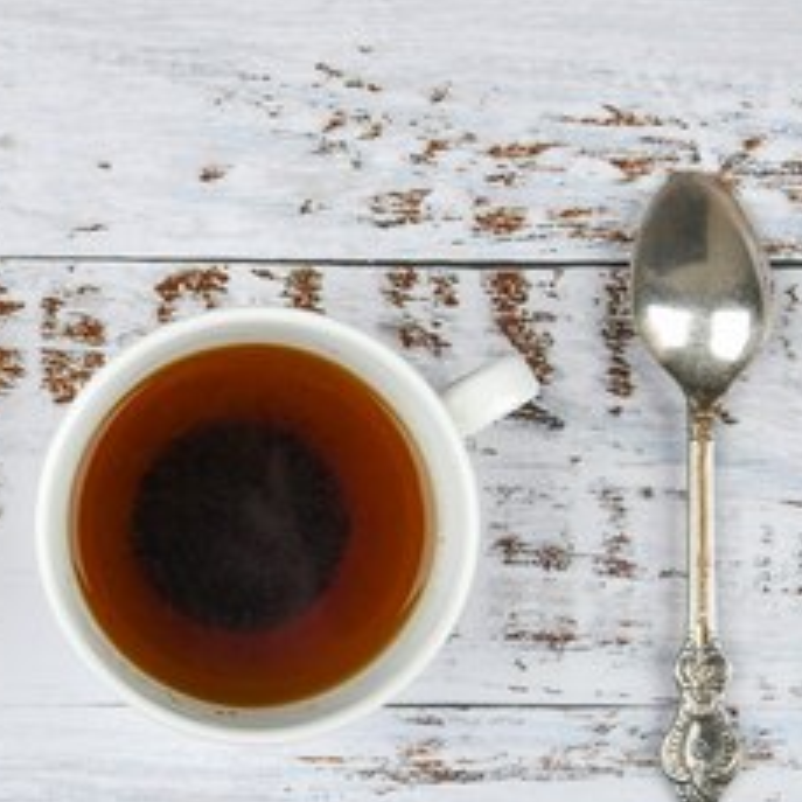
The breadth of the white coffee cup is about 9.1 cm.
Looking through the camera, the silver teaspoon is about 68.3 cm away.
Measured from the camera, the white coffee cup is 64.5 cm away.
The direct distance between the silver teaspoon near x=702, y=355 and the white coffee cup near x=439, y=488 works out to 8.1 cm.
